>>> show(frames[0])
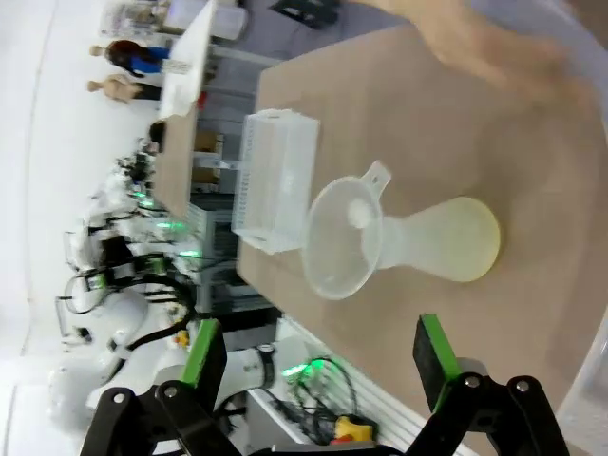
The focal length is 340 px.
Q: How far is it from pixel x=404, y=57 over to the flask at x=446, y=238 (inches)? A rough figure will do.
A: Approximately 13 inches
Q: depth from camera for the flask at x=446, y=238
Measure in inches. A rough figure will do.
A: Approximately 13 inches
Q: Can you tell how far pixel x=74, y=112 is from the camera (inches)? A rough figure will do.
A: Approximately 143 inches
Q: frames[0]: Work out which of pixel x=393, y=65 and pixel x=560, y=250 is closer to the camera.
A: Pixel x=560, y=250
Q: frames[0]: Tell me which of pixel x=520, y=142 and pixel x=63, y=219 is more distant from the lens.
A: Pixel x=63, y=219
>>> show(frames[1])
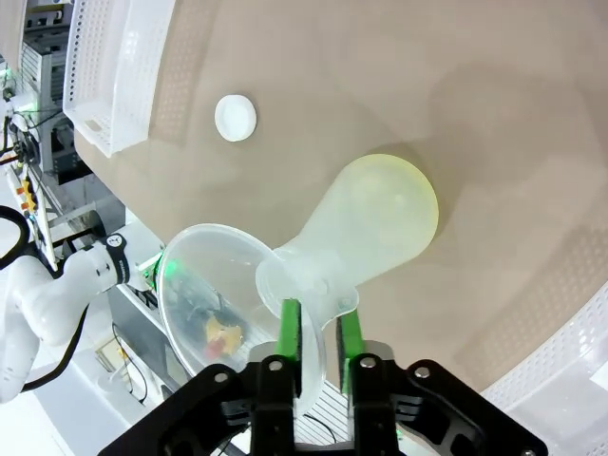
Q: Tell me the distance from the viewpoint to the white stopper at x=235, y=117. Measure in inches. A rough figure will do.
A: Approximately 15 inches
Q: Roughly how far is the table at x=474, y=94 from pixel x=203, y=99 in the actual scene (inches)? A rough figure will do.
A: Approximately 12 inches
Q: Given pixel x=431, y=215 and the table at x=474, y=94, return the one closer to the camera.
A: The table at x=474, y=94
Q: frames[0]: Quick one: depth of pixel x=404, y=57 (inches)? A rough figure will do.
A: Approximately 19 inches
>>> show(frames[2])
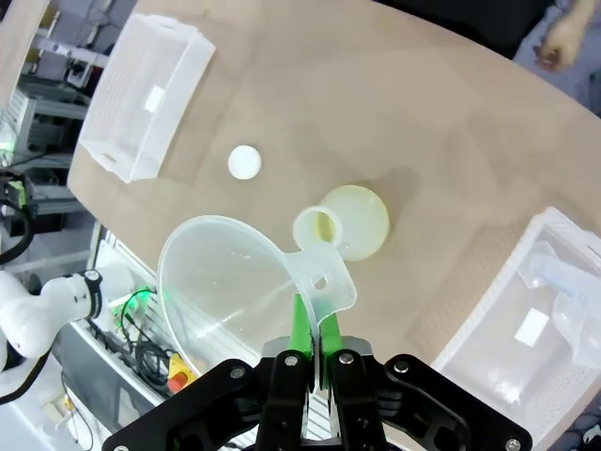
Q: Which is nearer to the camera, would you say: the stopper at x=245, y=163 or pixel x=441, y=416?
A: Pixel x=441, y=416
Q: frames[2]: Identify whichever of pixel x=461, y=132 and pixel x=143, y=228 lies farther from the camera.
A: Pixel x=143, y=228
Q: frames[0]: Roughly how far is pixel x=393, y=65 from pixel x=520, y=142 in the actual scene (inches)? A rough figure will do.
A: Approximately 10 inches
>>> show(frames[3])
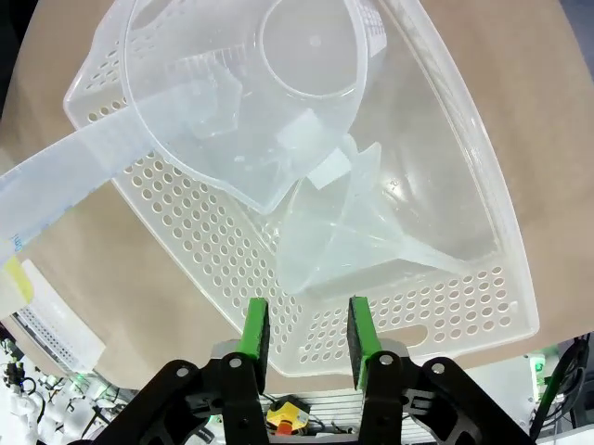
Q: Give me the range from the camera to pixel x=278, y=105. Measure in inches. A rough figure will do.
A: Approximately 9 inches
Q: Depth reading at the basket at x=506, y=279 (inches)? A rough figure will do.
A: Approximately 8 inches
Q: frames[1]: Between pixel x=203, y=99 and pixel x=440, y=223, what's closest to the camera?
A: Pixel x=440, y=223
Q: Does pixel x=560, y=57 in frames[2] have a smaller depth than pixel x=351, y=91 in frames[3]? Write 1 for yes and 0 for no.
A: 0
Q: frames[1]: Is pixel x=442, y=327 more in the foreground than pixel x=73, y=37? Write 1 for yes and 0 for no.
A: 1
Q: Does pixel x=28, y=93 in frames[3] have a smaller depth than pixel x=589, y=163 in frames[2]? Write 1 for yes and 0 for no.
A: 1
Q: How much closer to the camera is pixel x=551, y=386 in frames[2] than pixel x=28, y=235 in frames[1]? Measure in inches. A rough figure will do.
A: 3 inches
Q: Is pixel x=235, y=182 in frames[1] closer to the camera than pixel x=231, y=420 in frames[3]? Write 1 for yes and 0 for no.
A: 0
